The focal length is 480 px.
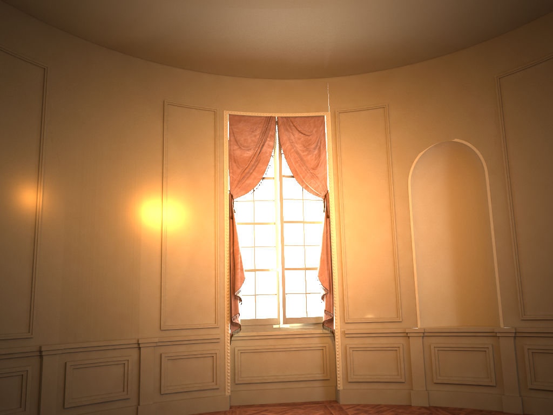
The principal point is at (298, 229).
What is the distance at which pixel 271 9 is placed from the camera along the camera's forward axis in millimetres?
5019

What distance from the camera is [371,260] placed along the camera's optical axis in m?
6.06

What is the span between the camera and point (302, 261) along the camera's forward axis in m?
6.31

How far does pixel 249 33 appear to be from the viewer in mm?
5450

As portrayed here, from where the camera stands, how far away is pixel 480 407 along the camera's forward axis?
17.4ft

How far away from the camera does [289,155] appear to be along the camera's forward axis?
6.36 metres

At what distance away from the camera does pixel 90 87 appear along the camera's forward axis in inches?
214

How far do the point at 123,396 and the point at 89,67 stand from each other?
3.69 meters

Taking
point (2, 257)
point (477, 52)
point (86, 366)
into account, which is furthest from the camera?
point (477, 52)

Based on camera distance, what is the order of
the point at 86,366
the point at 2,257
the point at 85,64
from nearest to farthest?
the point at 2,257 < the point at 86,366 < the point at 85,64

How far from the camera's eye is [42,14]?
4.98 metres

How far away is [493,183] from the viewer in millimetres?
5521

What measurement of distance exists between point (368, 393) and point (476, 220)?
2.51 metres

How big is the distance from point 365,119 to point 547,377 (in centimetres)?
370

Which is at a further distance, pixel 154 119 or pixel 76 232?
pixel 154 119

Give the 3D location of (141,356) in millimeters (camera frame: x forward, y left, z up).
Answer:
(5327, 1745, -1415)

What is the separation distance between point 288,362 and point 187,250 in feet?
6.29

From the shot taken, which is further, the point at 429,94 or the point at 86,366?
the point at 429,94

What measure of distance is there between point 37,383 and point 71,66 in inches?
132

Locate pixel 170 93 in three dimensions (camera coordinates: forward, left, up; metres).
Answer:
(6.05, 1.61, 1.72)

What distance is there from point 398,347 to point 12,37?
537cm

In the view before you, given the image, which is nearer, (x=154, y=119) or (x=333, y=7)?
(x=333, y=7)

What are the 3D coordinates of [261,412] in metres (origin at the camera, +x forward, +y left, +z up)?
(5.53, 0.43, -2.11)
